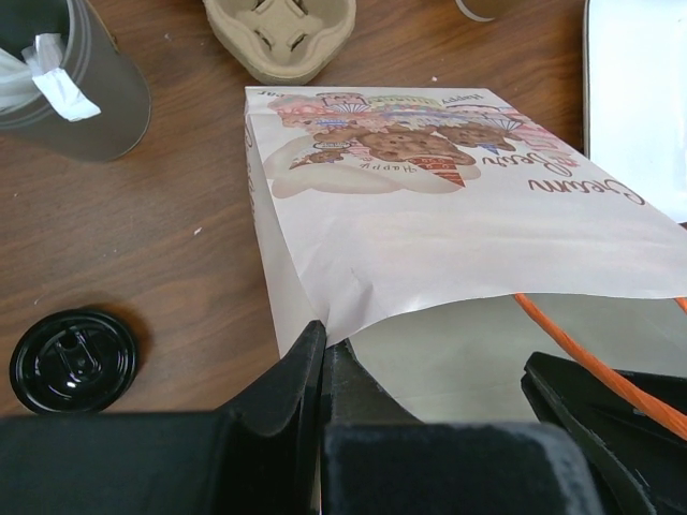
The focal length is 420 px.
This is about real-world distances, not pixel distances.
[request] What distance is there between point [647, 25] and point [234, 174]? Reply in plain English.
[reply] Around 0.453 meters, point to point.
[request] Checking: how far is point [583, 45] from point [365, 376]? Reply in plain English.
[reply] About 0.474 meters apart.
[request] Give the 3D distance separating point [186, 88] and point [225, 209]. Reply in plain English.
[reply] Around 0.113 meters.
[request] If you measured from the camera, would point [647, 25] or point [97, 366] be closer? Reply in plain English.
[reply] Point [97, 366], it seems.
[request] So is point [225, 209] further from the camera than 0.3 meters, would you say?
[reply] yes
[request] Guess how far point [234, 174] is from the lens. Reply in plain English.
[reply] It's 0.389 meters away.
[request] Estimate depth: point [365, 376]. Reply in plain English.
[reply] I'd estimate 0.097 meters.
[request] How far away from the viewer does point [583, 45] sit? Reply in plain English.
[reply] Around 0.425 meters.
